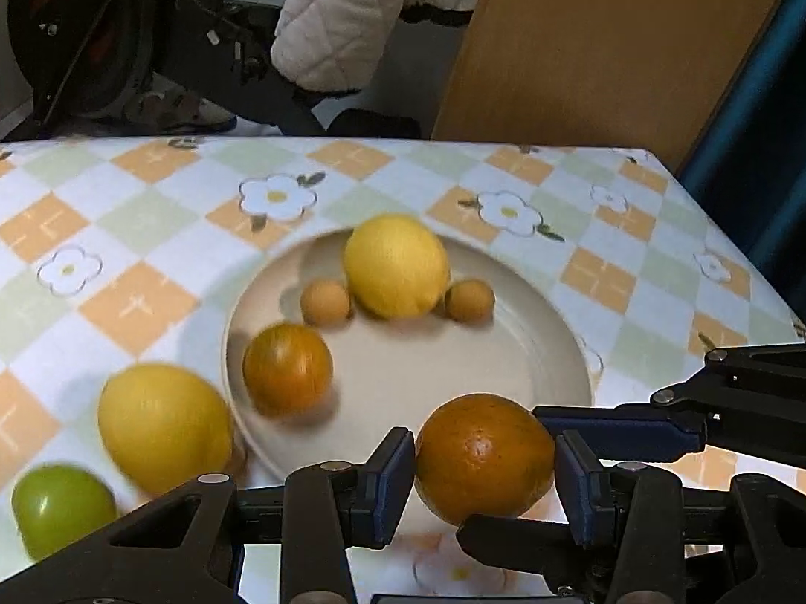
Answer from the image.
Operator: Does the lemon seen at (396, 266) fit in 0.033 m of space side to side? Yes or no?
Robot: No
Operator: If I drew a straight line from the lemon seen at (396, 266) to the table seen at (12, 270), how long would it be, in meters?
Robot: About 0.244 m apart.
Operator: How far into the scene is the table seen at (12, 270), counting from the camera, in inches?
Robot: I'd say 9.8 in.
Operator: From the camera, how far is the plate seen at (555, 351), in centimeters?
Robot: Maybe 32.5 cm.
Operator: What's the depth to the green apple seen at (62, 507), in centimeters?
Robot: Roughly 15.4 cm.
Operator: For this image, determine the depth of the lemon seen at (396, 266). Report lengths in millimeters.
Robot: It's about 285 mm away.
